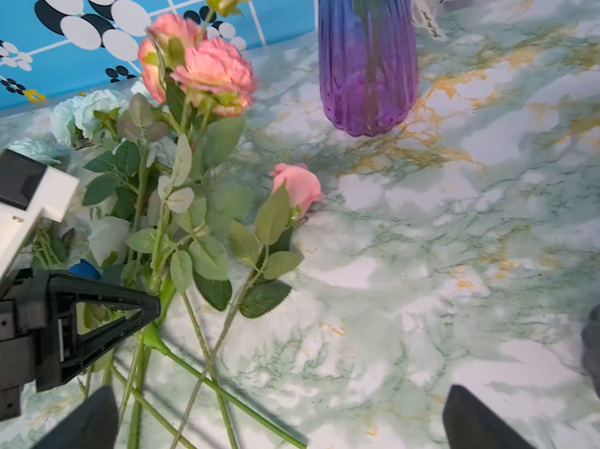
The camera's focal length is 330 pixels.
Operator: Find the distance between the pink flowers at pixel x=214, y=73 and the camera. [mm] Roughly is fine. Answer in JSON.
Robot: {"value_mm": 235}
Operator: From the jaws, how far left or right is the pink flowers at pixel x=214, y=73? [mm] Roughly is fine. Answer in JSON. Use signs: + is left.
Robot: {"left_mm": 42}
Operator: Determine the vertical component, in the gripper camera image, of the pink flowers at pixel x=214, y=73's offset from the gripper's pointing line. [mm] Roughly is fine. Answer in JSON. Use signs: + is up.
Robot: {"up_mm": 66}
